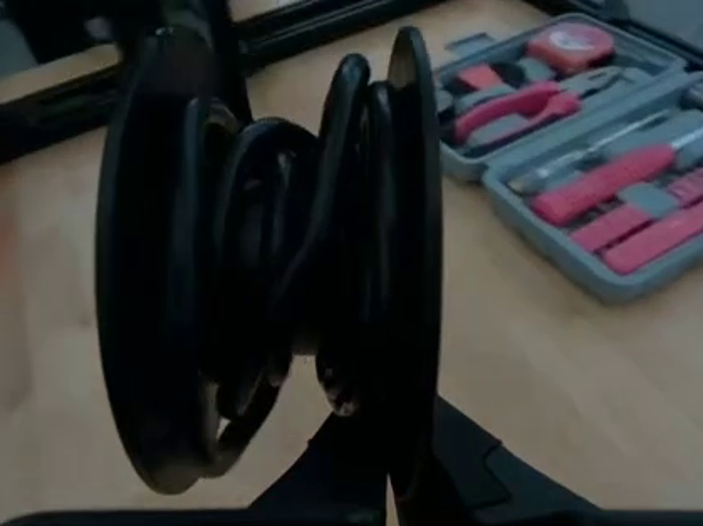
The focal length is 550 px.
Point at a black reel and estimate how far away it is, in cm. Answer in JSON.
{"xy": [270, 252], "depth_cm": 8.8}
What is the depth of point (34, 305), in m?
0.373
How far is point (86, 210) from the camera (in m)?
0.434
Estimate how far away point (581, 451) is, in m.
0.258
